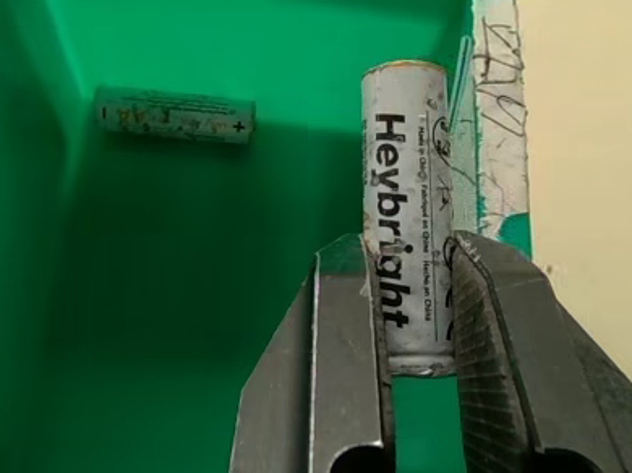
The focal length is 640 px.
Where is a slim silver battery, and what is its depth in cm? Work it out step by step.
Pixel: (407, 166)
Edge pixels: (363, 218), (451, 217)
Apparent size = sqrt((451 - 363)^2 + (218 - 217)^2) = 88 px
Real size ≈ 1.4 cm
Distance from the camera = focal length * real size / apparent size = 640 * 1.4 / 88 = 10.2 cm
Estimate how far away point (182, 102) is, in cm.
19.4
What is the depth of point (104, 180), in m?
0.19
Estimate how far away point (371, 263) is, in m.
0.09
